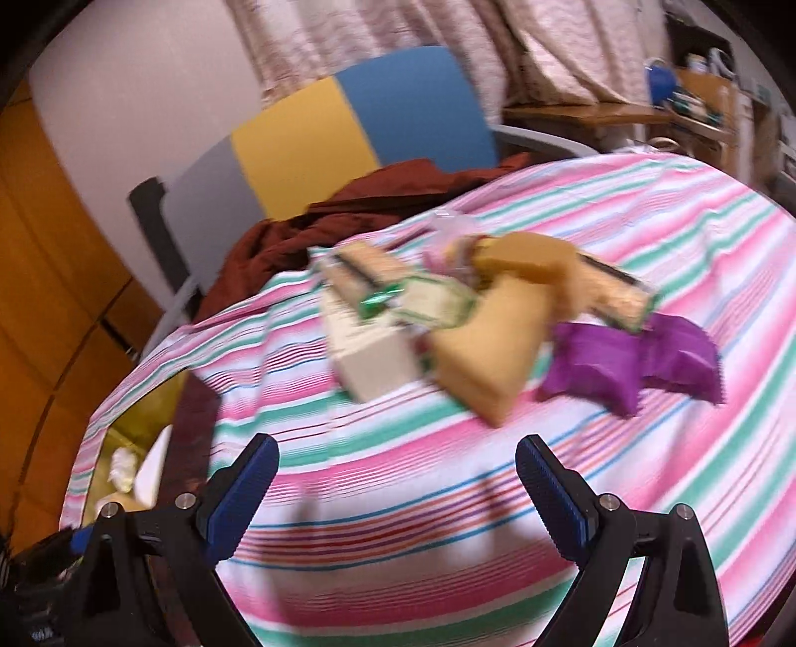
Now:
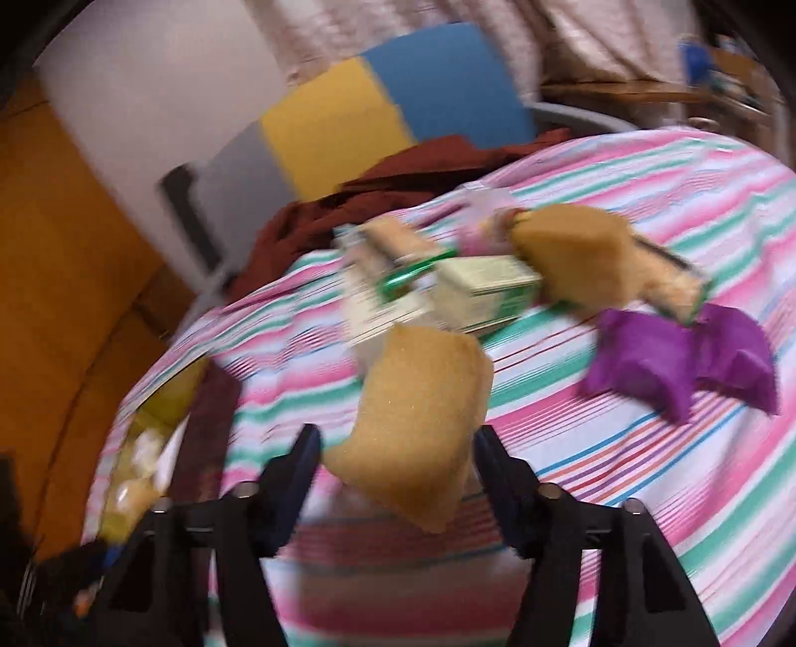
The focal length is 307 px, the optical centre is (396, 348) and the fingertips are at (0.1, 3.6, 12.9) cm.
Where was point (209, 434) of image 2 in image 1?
[191, 447]
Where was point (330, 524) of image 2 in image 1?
[303, 526]
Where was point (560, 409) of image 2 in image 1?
[519, 410]
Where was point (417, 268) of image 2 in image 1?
[391, 289]
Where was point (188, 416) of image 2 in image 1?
[166, 430]
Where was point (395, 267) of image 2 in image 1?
[371, 288]
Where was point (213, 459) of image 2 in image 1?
[195, 470]
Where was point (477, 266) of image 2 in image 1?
[444, 287]
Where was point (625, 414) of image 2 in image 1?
[579, 411]
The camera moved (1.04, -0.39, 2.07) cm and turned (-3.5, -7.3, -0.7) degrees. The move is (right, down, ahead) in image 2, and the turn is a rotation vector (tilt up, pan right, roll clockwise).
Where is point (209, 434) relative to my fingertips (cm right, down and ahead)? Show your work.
In image 1: (191, 447)
Lens distortion: too large to triangulate
Estimated depth ≈ 23.0 cm
Right of the camera ≈ -16.7 cm
Down from the camera ≈ 7.7 cm
Offset = (right, down, depth) − fingertips = (-16.7, 7.7, 23.0) − (0.1, 3.6, 12.9) = (-16.8, 4.1, 10.1) cm
Between the fingers? no
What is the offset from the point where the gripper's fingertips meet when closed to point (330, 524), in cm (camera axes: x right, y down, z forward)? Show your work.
In image 1: (303, 526)
Lens distortion: significant, but it mostly cancels in the depth
With the camera's turn undone = (303, 526) rotated by (3.5, 7.3, 0.7) degrees = (345, 496)
Shift in y = 496 − 524 = -28 px
Pixels from centre = 496 − 348 = 148 px
Depth = (focal length × move down − pixels from centre × move ahead) / shift = (307 × (-0.39) − 148 × 2.07) / (-28) = (-119.73 − 306.36) / (-28) = -426.09 / (-28) = 15.2 cm
Right of the camera ≈ -3.8 cm
Down from the camera ≈ 10.1 cm
Offset = (right, down, depth) − fingertips = (-3.8, 10.1, 15.2) − (0.1, 3.6, 12.9) = (-3.9, 6.5, 2.3) cm
Between the fingers? no
